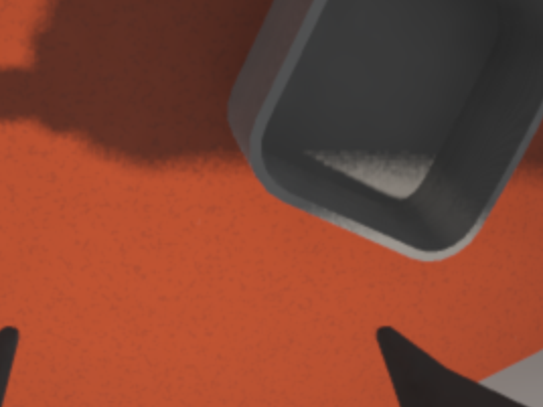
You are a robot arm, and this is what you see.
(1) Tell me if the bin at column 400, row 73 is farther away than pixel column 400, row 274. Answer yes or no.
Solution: No
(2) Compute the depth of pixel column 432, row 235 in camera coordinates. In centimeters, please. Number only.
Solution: 31.5
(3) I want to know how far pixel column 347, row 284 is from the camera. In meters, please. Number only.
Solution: 0.381
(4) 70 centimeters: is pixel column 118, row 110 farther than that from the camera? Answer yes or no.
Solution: No
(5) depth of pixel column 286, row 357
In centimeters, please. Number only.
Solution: 39.5
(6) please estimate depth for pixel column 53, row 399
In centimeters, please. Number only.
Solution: 37.2
